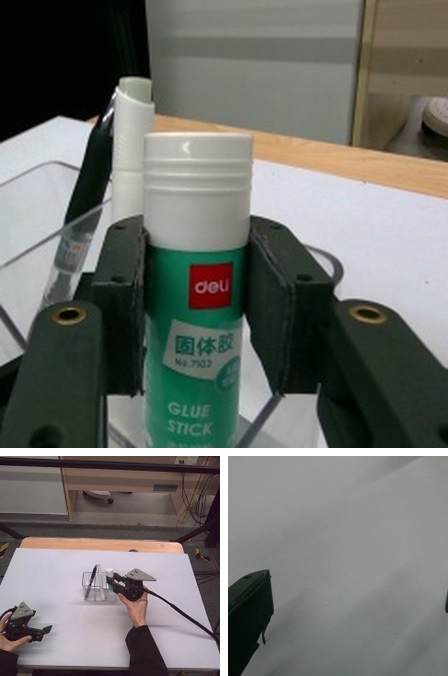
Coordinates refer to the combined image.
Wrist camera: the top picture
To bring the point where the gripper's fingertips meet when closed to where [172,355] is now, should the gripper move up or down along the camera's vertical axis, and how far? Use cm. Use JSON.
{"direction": "down", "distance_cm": 2.3}

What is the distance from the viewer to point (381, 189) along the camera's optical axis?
317 millimetres

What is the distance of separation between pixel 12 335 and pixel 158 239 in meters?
0.048

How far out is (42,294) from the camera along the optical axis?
137 millimetres

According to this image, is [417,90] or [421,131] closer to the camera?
[417,90]

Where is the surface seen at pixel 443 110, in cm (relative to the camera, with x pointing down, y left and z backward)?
(-43.2, -82.3, -169.0)

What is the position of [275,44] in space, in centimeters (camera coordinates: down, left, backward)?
(-59.1, -16.2, -136.7)

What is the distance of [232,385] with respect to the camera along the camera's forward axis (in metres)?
0.096

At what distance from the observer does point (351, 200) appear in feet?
1.008

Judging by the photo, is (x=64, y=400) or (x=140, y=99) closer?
(x=64, y=400)

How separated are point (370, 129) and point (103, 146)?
148.7 centimetres

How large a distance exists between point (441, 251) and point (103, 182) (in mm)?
206

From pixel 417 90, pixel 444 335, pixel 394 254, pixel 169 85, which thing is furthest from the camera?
pixel 169 85

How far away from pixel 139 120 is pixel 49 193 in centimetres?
7.0

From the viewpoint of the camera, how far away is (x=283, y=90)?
1.431 m

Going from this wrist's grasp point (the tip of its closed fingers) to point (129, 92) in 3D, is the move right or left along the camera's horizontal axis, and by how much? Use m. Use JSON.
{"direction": "left", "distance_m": 0.020}

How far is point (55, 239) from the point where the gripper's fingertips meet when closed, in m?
0.052

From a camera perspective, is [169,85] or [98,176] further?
[169,85]

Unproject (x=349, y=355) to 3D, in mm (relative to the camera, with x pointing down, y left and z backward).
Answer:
(20, -19, -65)

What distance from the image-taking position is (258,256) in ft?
0.297

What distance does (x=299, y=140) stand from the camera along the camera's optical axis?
0.447 m

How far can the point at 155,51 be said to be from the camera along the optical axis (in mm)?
1607

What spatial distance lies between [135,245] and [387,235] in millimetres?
220

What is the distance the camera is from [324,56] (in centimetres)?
131.5

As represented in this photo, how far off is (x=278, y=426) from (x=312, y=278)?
0.028 m

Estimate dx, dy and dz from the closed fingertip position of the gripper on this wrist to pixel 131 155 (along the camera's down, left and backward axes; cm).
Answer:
(-2.8, 2.0, -1.1)

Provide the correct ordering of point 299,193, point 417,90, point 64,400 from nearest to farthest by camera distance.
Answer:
1. point 64,400
2. point 299,193
3. point 417,90
